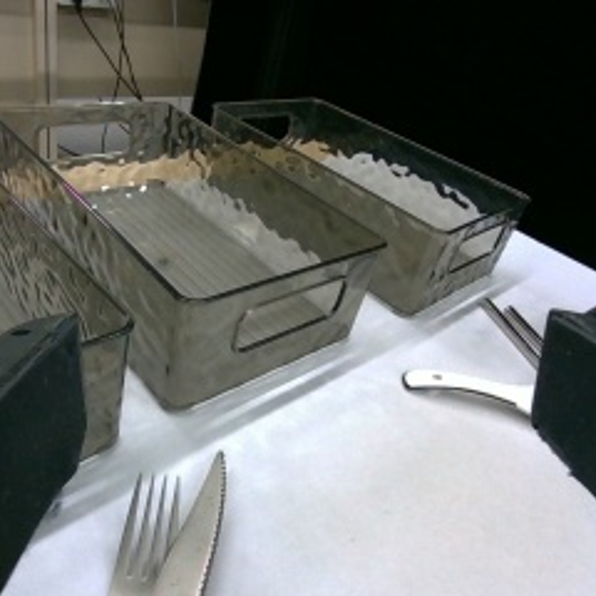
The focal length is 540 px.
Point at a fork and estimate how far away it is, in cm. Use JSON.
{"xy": [145, 545], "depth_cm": 22.7}
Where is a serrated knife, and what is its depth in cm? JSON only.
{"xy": [189, 562], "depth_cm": 21.5}
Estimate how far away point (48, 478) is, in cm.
8.1
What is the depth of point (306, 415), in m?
0.31
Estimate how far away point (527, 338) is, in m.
0.41
